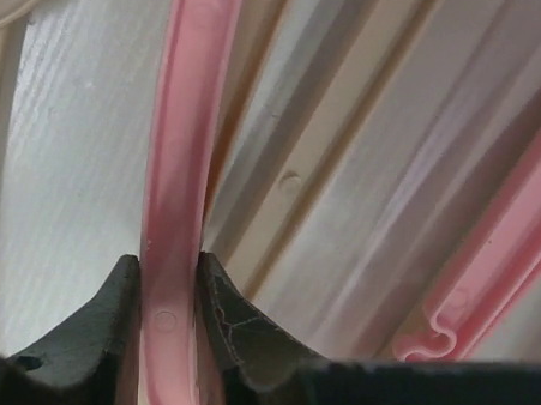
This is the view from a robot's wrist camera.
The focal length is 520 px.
- From where the camera is, is pixel (406, 225) the more distant one compared to pixel (24, 204)?
= yep
- For this image, determine the depth of pixel (336, 185). In cm, please. A rough figure will do. Digits only.
= 16
- what is distance of pixel (512, 79) to the camera
In cm, please. A rough figure will do. Digits only.
= 15
- Which is closest to the camera between pixel (440, 316) and pixel (199, 72)?
= pixel (199, 72)
- Find the distance between pixel (350, 11) and the camera. In cm, please. A rough figure will do. Digits only.
= 14
- Estimate how far pixel (440, 316) lies from pixel (406, 225) in the physical scene. In cm, please. A rough figure will do. Digits only.
= 3
- Please compute the straight-line distance between pixel (336, 185) and pixel (512, 79). In cm, please. A rough figure will do. Digits only.
= 5
